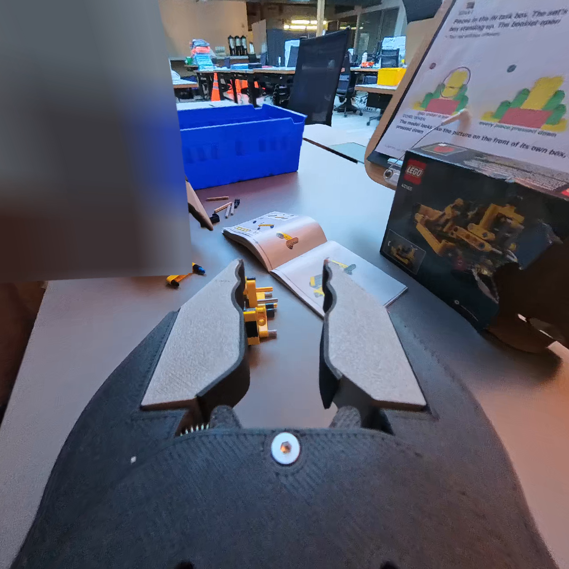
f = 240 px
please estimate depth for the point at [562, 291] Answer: ~174 millimetres
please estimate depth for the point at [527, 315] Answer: ~217 millimetres
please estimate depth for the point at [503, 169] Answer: ~174 millimetres
